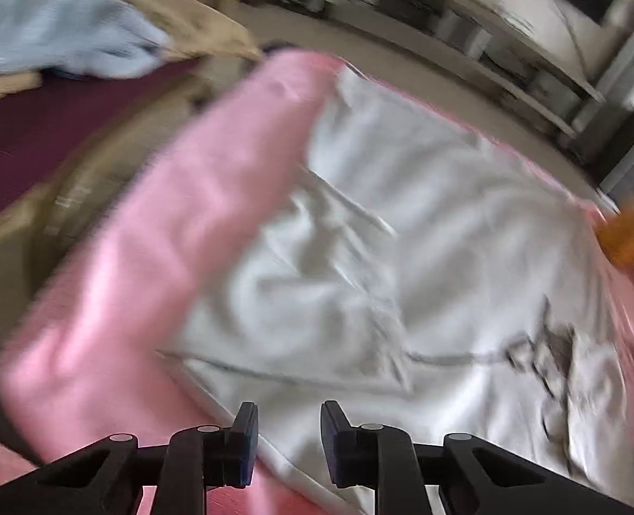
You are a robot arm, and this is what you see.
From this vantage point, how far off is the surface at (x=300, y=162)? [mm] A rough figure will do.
347 mm.
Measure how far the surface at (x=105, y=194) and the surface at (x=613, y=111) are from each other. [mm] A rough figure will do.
2600 mm.
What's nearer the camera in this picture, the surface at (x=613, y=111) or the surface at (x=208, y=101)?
The surface at (x=208, y=101).
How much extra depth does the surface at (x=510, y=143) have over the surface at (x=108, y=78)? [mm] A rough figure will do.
1529 mm.
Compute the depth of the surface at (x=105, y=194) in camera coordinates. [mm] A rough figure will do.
269 mm.
